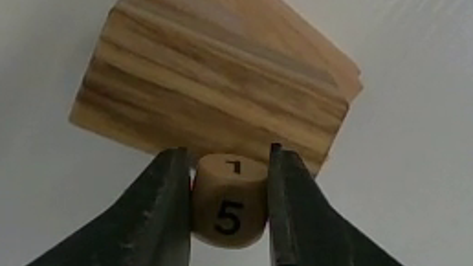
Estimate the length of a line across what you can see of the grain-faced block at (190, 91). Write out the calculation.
Actual size ≈ 5.8 cm
Endpoints: (94, 54), (328, 146)
Size in the image = sqrt((328 - 94)^2 + (146 - 54)^2) = 251 px
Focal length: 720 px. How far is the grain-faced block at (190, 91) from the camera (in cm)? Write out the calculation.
Distance = focal length * actual size / size in the image = 720 * 5.8 / 251 = 16.6 cm
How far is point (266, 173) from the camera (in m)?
0.145
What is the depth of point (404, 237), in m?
0.273
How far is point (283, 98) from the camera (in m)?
0.168
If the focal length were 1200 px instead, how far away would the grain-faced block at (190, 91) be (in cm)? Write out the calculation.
Distance = focal length * actual size / size in the image = 1200 * 5.8 / 251 = 27.7 cm
